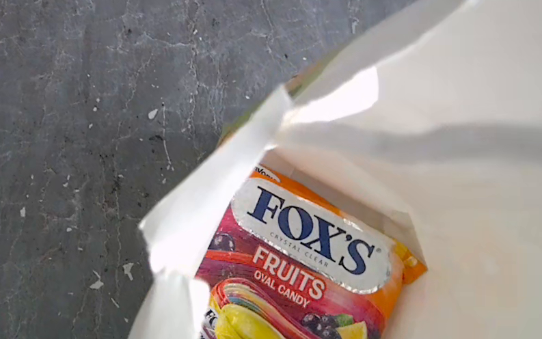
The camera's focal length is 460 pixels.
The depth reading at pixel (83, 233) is 32.2 cm.
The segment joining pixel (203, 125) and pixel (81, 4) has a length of 14.6 cm.
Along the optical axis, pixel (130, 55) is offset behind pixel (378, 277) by 5.3 cm.
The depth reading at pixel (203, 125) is 35.7 cm.
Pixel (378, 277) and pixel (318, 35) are 18.1 cm apart.
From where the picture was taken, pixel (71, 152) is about 33.2 cm away.
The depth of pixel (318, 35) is 39.0 cm.
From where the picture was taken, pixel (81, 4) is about 35.8 cm away.
